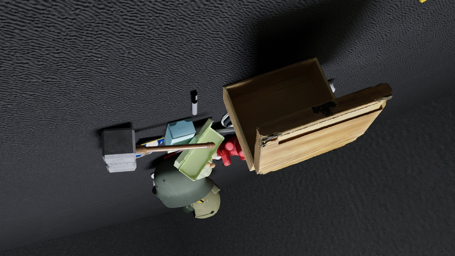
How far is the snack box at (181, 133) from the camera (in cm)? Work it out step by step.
Edges: (165, 131), (196, 131)
Actual span ~ 9.8 cm
Apparent span = 196 - 165 = 31 px
Focal length ~ 330 px
Distance from the camera = focal length * actual span / apparent span = 330 * 9.8 / 31 = 104.3 cm
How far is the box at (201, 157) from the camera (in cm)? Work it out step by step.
Edges: (213, 121), (176, 168)
Actual span ~ 19.4 cm
Apparent span = sqrt((213 - 176)**2 + (168 - 121)**2) = 60 px
Distance from the camera = focal length * actual span / apparent span = 330 * 19.4 / 60 = 106.7 cm
